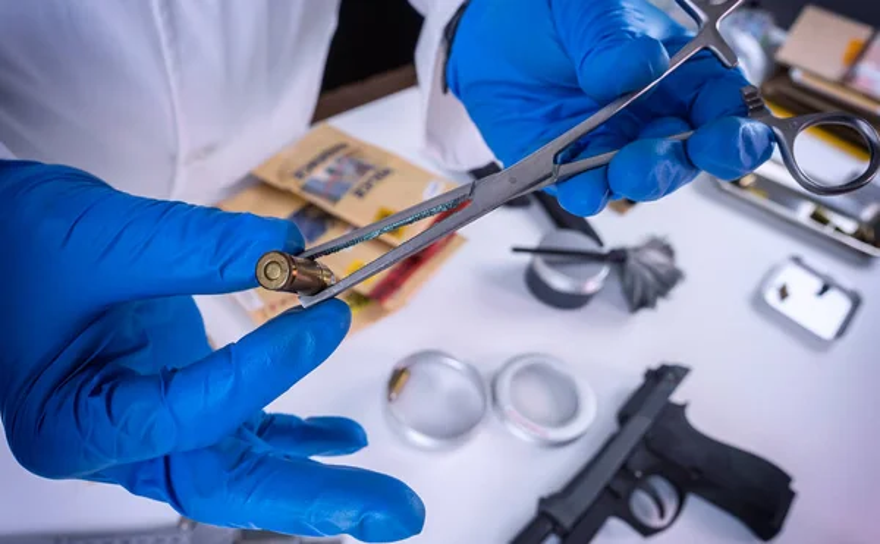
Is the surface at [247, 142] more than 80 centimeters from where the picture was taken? no
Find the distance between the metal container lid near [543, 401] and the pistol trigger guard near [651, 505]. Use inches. 4 inches
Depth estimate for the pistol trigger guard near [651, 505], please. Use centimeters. 54 centimeters
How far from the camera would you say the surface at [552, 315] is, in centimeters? 61 centimeters
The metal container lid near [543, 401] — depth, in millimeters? 560 millimeters
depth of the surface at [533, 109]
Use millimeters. 538 millimeters
